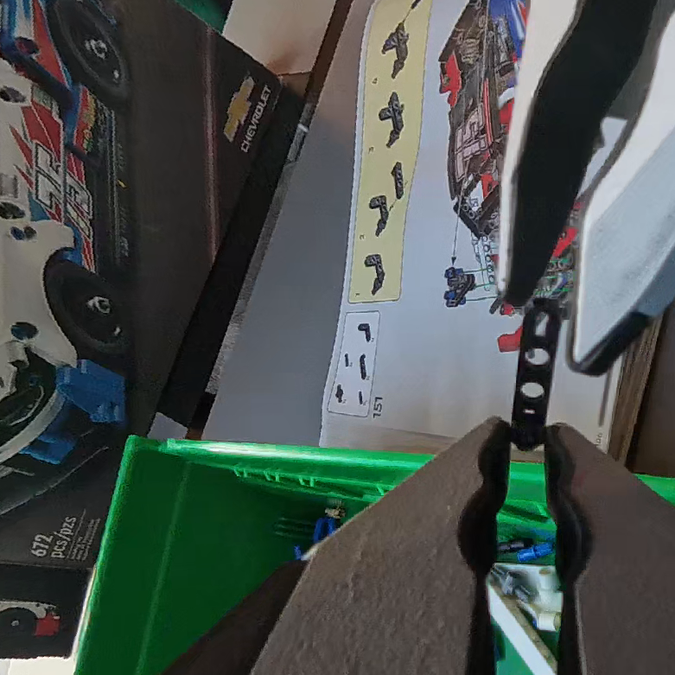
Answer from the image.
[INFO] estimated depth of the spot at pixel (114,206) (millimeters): 531
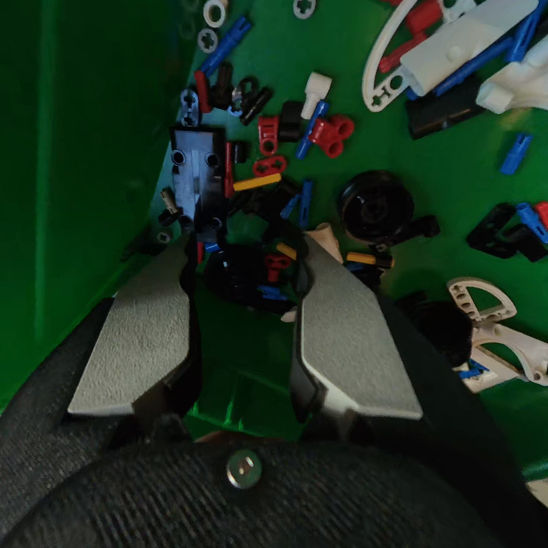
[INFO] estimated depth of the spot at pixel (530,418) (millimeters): 203
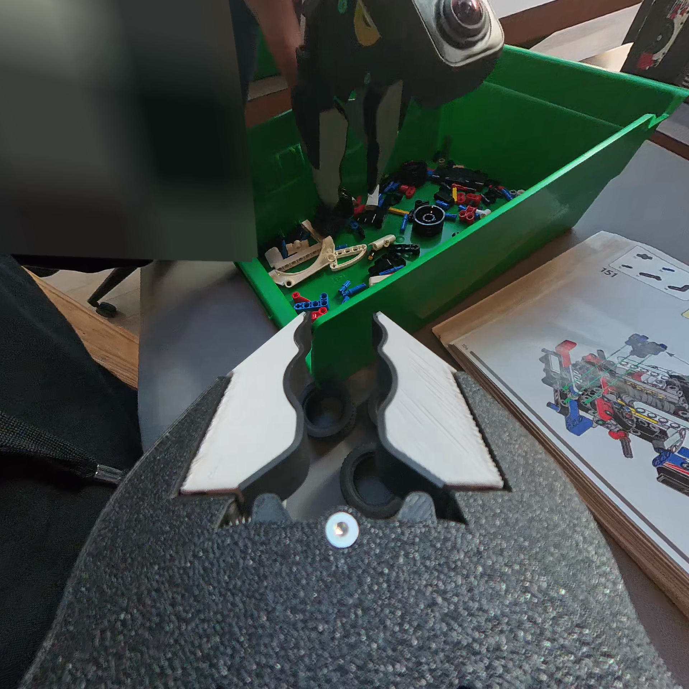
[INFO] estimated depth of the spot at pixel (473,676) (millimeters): 37
